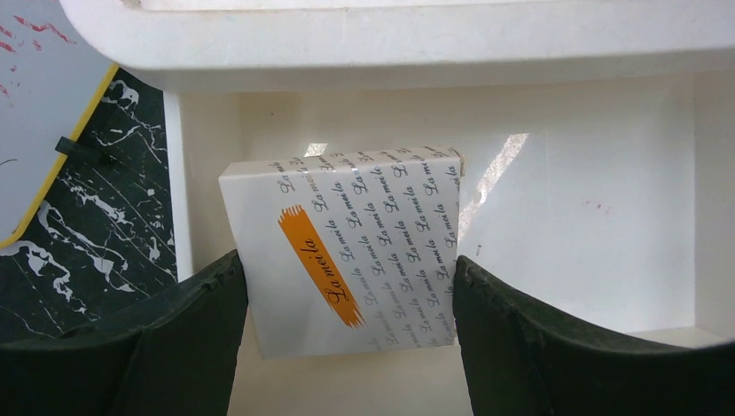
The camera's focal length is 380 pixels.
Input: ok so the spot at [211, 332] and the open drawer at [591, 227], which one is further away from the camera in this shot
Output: The open drawer at [591, 227] is further away.
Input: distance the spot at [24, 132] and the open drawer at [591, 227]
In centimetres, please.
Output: Best guess: 40.5 centimetres.
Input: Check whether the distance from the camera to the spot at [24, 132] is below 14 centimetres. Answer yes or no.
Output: no
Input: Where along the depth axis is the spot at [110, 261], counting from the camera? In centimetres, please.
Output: 34.2 centimetres or so.
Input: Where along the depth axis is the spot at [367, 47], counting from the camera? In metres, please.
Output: 0.101 metres.
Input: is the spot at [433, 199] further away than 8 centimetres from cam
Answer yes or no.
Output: yes
